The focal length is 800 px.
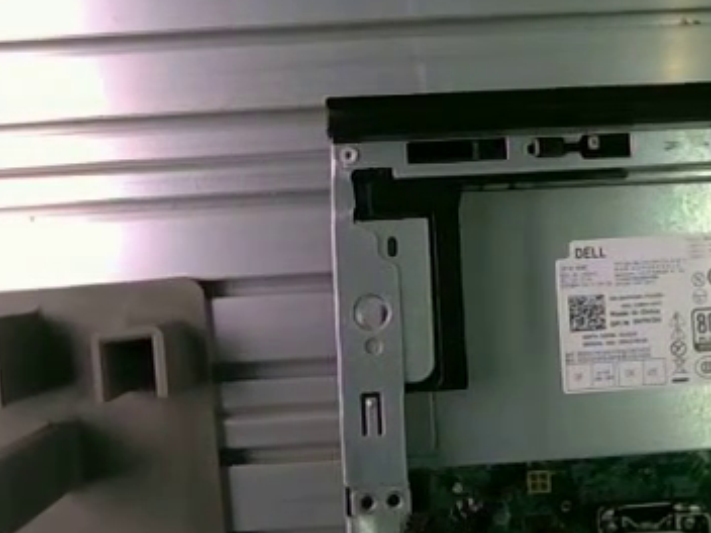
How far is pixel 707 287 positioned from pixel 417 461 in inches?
3.73

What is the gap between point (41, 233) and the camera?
38.3 cm

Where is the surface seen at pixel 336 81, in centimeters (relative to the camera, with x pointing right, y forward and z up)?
(-0.9, 38.0, 8.8)

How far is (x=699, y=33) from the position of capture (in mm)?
378

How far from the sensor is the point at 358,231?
0.209 metres

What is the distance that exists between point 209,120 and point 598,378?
23.3 centimetres

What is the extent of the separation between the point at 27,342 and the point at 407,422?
0.215 metres

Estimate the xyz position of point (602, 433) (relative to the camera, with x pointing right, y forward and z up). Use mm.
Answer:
(69, 222, -46)

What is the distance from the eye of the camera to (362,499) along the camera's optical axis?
0.209 metres

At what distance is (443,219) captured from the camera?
21.1cm

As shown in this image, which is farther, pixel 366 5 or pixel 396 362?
pixel 366 5

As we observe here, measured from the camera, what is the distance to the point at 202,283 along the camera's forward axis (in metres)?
0.384

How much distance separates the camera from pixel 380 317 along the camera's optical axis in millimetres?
210

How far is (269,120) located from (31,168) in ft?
0.378

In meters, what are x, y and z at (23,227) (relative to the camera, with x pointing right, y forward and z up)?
(-0.156, 0.384, 0.019)

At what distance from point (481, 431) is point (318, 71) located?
21.6cm

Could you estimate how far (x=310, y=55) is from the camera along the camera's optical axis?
38.0 centimetres

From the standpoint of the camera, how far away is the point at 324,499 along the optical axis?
0.381m

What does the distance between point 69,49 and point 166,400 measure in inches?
6.80

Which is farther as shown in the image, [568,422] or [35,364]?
[35,364]

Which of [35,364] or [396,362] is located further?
[35,364]
